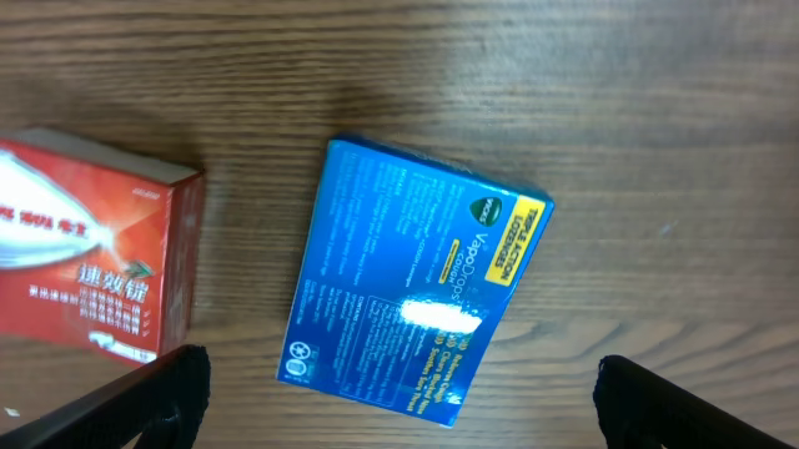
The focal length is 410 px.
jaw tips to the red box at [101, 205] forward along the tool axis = 7 cm
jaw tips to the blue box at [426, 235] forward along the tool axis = 6 cm
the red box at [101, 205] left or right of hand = Left
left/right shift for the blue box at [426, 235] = Right 1 cm
